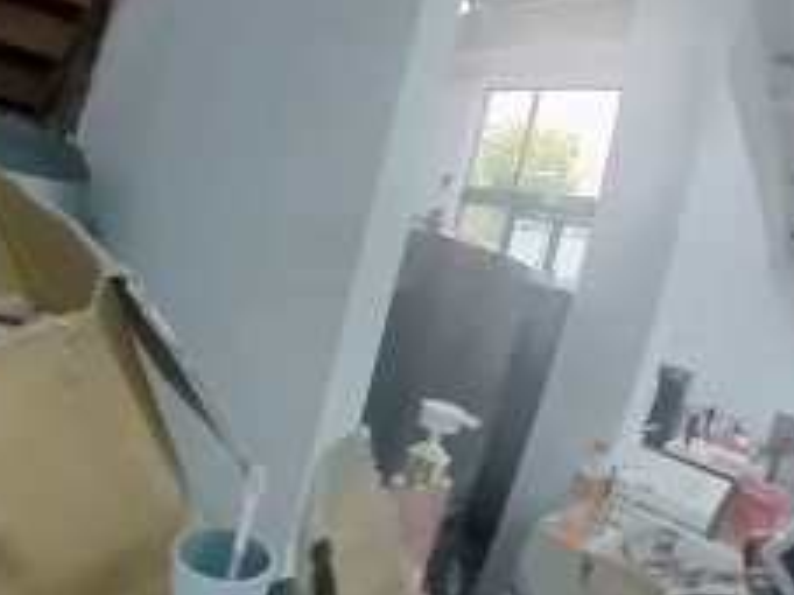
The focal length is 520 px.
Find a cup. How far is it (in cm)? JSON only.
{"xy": [218, 593], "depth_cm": 37.0}
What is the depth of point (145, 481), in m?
0.407
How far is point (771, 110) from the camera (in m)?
2.435
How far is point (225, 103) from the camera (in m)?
1.122
